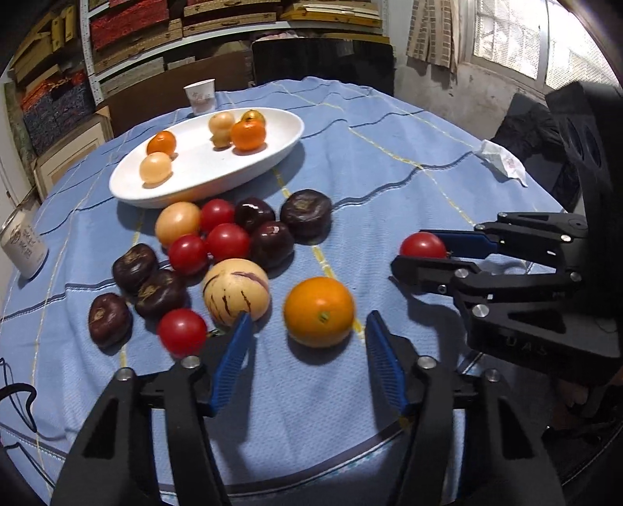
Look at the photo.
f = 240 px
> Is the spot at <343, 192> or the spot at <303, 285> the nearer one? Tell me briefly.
The spot at <303, 285> is closer.
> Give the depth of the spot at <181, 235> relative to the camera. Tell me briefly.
Depth: 16.7 centimeters.
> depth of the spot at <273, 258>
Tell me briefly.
About 15.3 centimeters.
